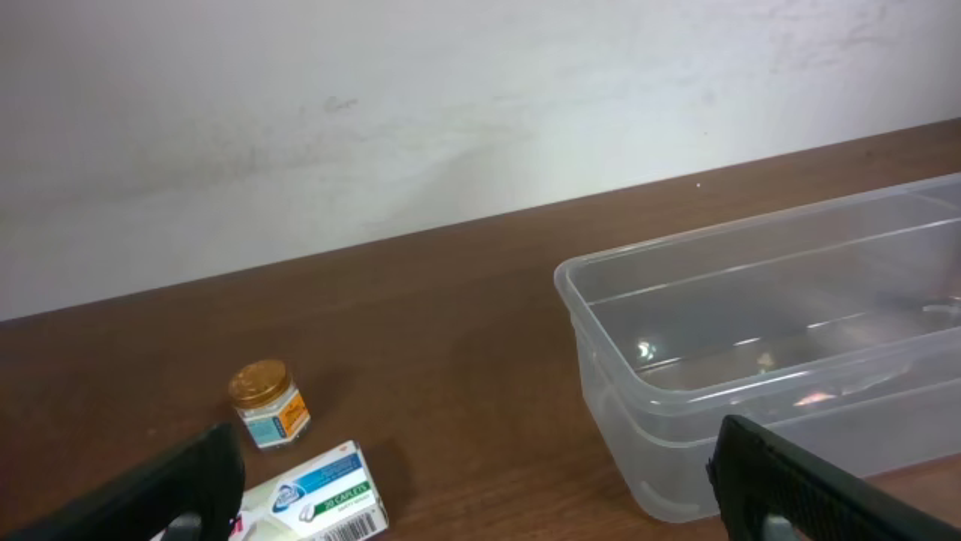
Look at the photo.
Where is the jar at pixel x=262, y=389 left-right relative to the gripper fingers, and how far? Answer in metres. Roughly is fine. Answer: Left: 0.14m
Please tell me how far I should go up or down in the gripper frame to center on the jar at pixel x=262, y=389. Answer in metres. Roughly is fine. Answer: Down: 0.13m
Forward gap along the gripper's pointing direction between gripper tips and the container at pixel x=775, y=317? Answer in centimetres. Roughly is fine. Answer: 23cm
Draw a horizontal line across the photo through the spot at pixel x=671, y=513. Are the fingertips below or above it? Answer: Above
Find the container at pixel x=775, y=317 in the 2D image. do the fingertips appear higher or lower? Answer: Lower
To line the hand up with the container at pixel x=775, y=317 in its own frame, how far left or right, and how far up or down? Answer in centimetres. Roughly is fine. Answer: Right: 21cm, down: 11cm
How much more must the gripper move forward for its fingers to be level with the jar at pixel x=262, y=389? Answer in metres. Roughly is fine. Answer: 0.18m
